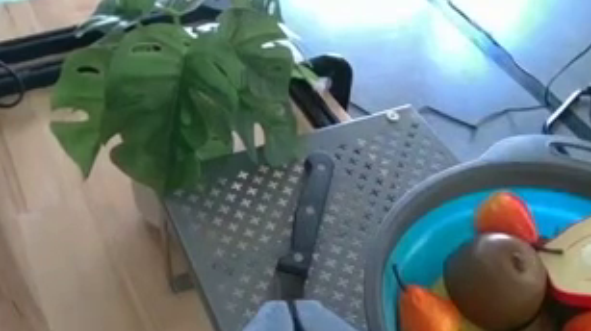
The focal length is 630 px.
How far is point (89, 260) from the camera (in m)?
0.554
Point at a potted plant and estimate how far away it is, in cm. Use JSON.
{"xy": [170, 89], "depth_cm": 40.0}
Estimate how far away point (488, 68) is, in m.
2.139
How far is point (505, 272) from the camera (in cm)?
30.6
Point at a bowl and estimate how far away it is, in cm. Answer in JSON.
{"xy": [570, 178], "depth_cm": 34.5}
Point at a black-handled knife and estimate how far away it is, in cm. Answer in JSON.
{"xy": [293, 266], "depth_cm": 38.3}
